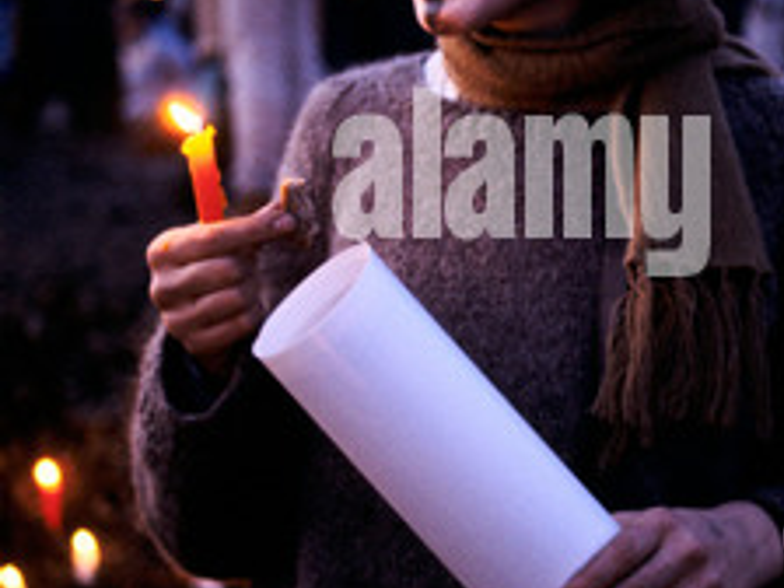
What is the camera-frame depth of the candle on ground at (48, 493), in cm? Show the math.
Opposite edges: (39, 457), (59, 528)
Physical size parallel to the image plane: about 16.9 cm
Apparent size = sqrt((59 - 39)^2 + (528 - 457)^2) = 74 px
Focal length: about 1420 px
Distance from the camera = focal length * physical size / apparent size = 1420 * 16.9 / 74 = 324.3 cm
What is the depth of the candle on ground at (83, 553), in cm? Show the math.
Opposite edges: (84, 527), (87, 586)
Physical size parallel to the image plane: about 12.6 cm
Apparent size = sqrt((87 - 84)^2 + (586 - 527)^2) = 59 px
Distance from the camera = focal length * physical size / apparent size = 1420 * 12.6 / 59 = 303.3 cm
